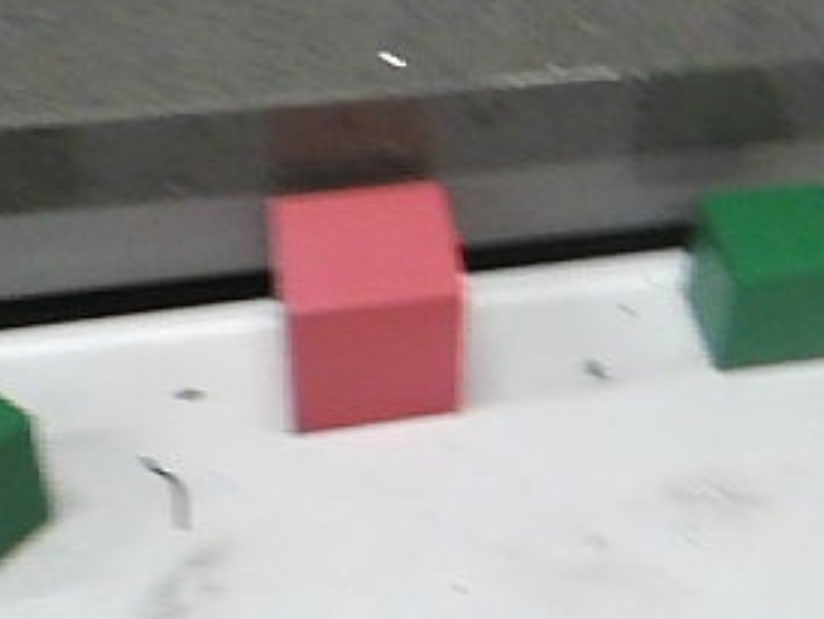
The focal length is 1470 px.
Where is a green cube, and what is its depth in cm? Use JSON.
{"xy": [777, 253], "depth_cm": 51.4}
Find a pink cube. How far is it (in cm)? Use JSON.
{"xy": [368, 262], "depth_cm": 49.0}
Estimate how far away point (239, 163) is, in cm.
51.8
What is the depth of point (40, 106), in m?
0.496
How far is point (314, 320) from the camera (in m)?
0.474
